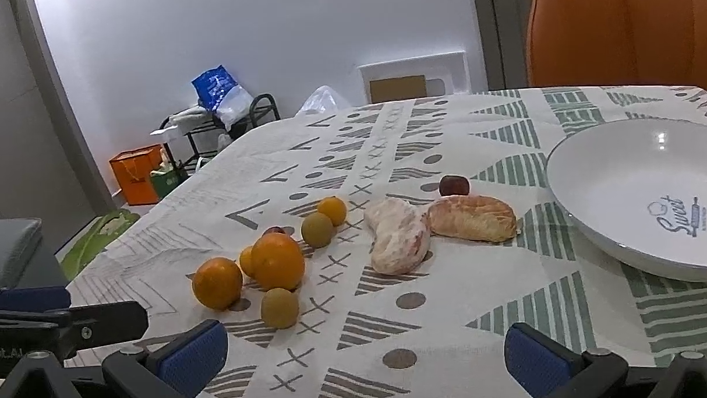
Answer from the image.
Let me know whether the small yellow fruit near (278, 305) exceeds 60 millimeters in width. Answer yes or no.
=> No.
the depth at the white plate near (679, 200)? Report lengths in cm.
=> 27.5 centimeters.
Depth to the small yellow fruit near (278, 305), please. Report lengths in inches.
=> 10.7 inches.
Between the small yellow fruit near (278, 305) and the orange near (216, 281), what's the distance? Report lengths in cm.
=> 5.8 centimeters.
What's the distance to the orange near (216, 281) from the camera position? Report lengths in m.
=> 0.298 meters.
